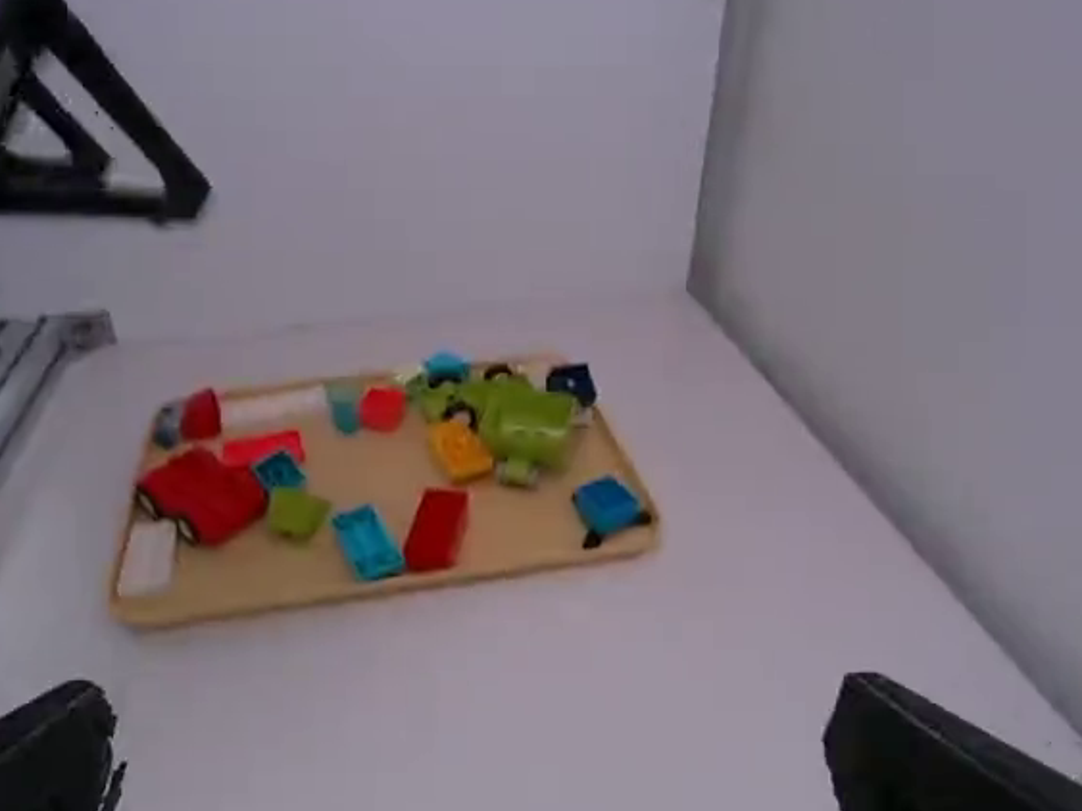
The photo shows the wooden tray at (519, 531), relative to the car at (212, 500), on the right.
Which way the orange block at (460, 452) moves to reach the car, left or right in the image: left.
